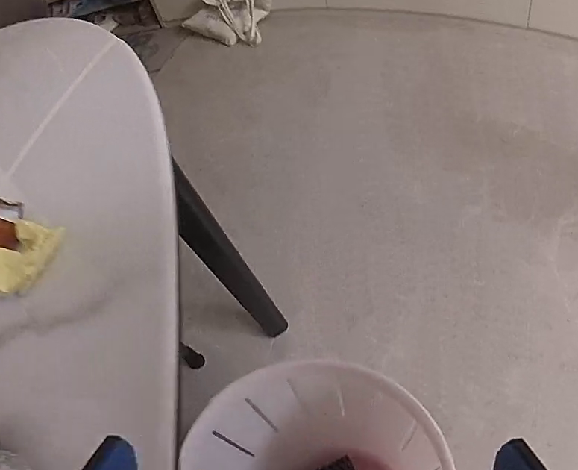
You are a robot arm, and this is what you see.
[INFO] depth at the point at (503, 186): 110.8 centimetres.
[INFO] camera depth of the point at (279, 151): 131.7 centimetres.
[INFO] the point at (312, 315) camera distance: 100.0 centimetres.
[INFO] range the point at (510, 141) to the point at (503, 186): 18.3 centimetres.
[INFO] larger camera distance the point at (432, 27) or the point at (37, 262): The point at (432, 27).
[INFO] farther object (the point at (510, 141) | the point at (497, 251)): The point at (510, 141).
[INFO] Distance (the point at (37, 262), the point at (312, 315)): 81.7 centimetres.
